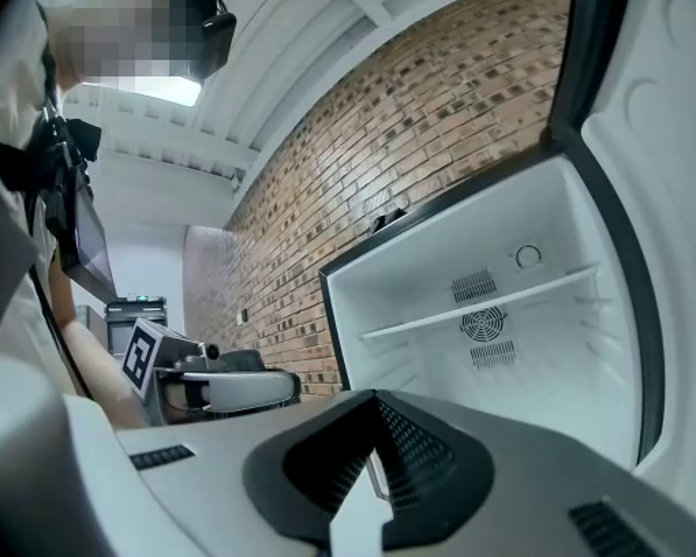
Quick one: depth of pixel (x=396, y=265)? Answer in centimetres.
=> Estimated at 33.2 centimetres.
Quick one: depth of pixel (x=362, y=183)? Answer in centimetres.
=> Estimated at 75.7 centimetres.
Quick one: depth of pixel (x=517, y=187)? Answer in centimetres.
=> Estimated at 16.4 centimetres.
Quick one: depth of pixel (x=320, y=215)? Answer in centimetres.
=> Estimated at 92.2 centimetres.
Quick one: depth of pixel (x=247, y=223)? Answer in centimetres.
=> Estimated at 154.8 centimetres.
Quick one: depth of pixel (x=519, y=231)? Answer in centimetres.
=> Estimated at 25.6 centimetres.
